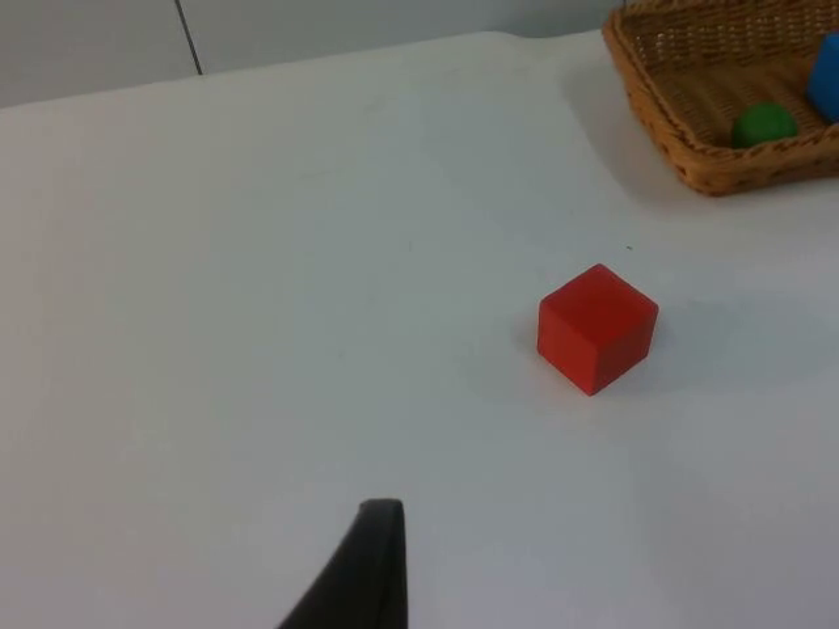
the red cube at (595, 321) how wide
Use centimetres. approximately 6.8 cm
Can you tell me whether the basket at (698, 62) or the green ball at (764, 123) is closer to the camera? the green ball
